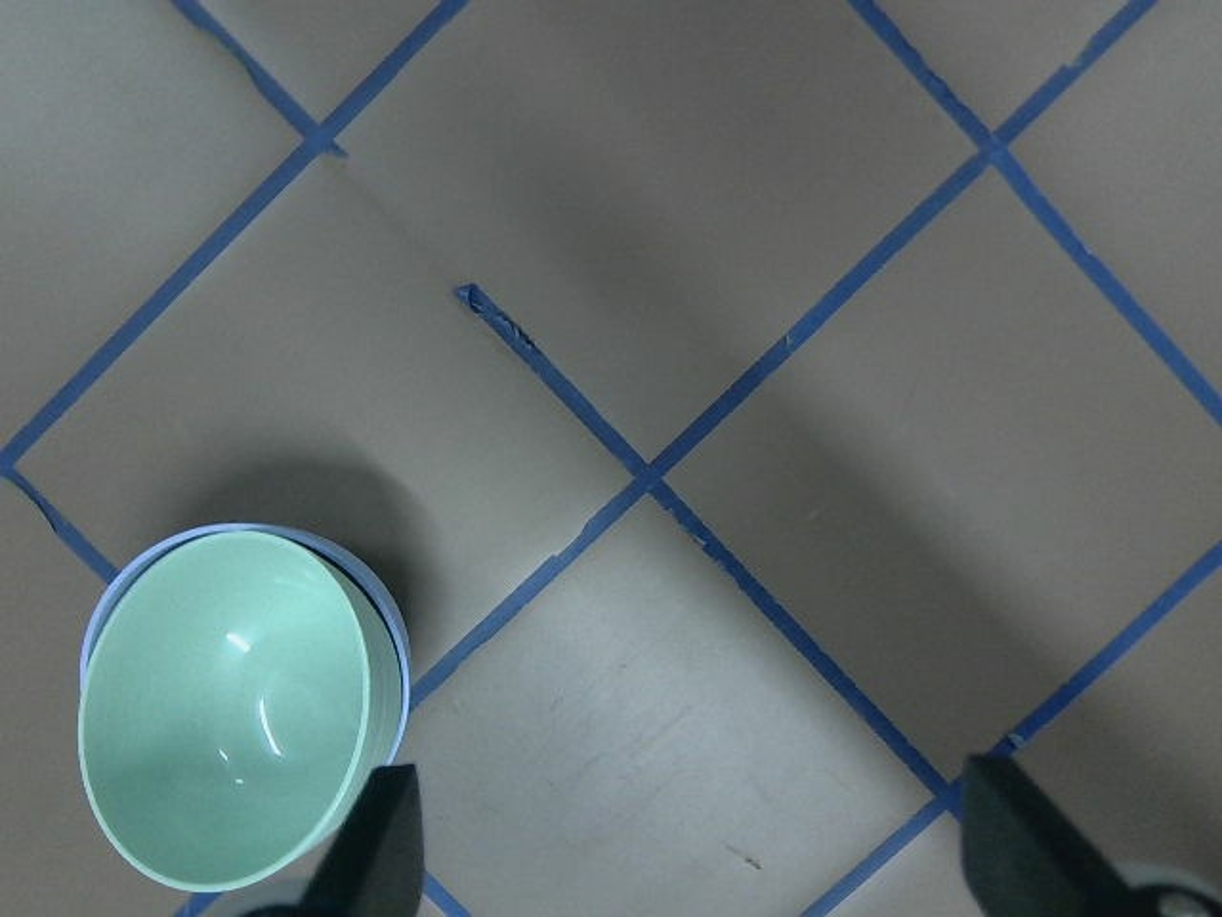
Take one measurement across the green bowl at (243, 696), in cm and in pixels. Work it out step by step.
Real span: about 15.0 cm
Opposite edges: (124, 856), (335, 567)
Span in pixels = sqrt((335 - 124)^2 + (856 - 567)^2) = 358 px
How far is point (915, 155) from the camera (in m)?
0.443
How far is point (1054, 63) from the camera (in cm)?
43.3
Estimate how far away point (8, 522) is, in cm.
46.4
